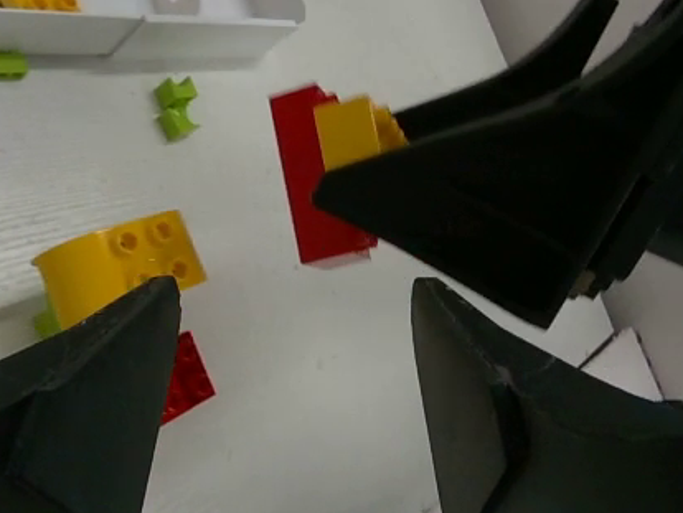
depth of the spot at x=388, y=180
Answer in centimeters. 19.9 centimeters
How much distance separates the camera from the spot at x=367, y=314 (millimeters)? 440 millimeters
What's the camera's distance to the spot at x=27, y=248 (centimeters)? 28.5 centimeters
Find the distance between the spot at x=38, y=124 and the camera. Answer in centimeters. 30.5 centimeters
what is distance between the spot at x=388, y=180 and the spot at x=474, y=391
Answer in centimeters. 11.3 centimeters
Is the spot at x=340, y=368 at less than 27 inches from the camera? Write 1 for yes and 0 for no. 1
